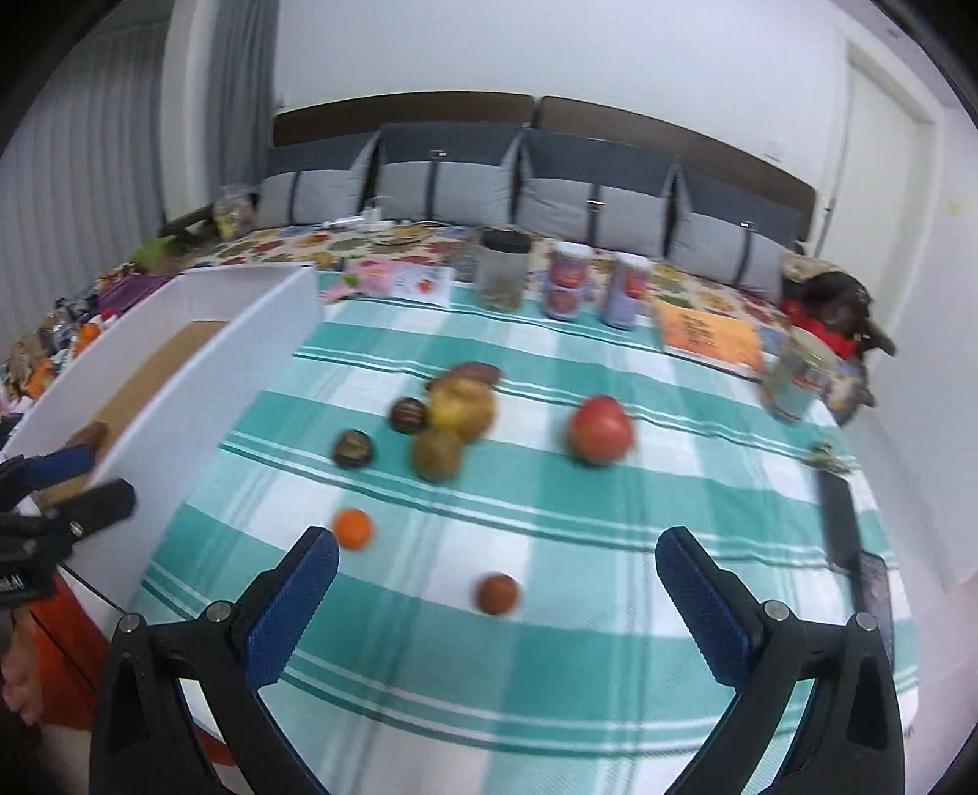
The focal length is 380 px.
Query: The book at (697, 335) would fall on which page of a book spread, left or right, if the image is printed mirrored?
Result: Left.
Query: If a flash went off at the camera, which object would its light reach first, the book or the red apple?
Result: The red apple.
Query: Would a depth camera at this viewpoint give the book a greater depth reading than the red apple?
Result: Yes.
Query: Would nudging the camera rightward bring the book closer to the middle of the view?
Result: Yes.
